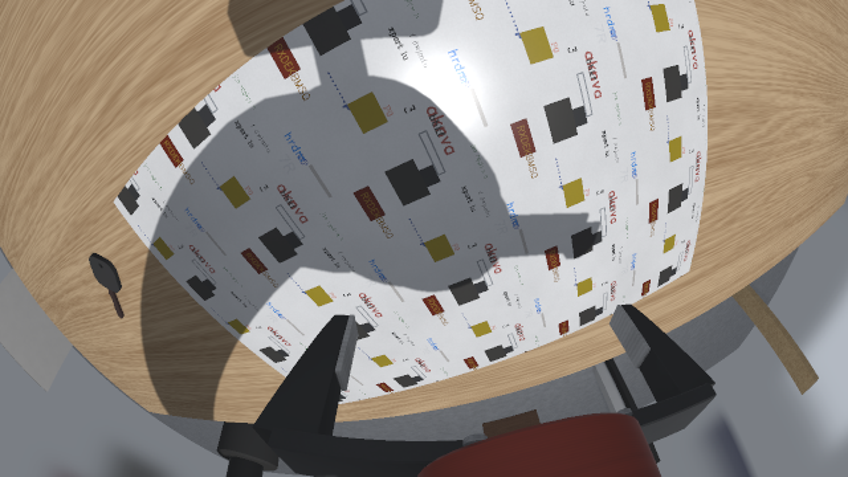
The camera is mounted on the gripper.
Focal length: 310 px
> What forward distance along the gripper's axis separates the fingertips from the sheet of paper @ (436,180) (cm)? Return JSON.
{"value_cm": 3.1}
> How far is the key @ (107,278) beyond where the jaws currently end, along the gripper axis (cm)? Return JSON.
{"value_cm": 1.7}
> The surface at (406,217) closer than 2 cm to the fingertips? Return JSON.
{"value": false}
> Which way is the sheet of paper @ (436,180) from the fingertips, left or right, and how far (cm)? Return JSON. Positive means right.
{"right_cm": -2.2}
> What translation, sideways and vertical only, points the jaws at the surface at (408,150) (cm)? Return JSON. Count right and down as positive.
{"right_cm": -3.2, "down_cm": -5.6}
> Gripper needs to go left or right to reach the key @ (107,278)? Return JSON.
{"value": "left"}
